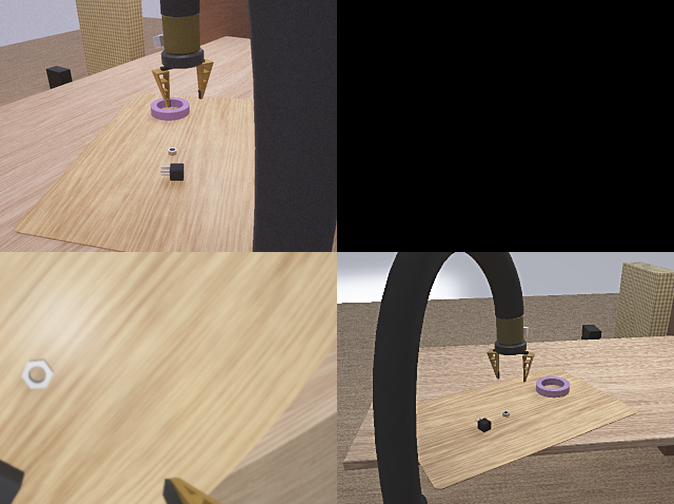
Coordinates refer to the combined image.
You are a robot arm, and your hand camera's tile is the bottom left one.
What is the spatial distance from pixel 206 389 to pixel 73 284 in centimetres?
13.1

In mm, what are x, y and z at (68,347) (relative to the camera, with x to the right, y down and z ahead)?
(-71, -23, 219)

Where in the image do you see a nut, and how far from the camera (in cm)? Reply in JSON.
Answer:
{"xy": [35, 382], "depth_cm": 20.9}

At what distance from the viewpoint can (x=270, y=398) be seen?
0.28 meters

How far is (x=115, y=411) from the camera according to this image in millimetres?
239

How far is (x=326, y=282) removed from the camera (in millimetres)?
278

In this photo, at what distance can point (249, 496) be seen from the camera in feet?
3.66

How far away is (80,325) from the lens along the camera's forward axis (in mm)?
218

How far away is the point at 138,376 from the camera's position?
239 millimetres

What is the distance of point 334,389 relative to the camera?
309 mm

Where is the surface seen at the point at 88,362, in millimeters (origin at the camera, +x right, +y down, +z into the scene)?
(-58, -12, 225)

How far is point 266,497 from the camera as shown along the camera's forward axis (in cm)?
114.6
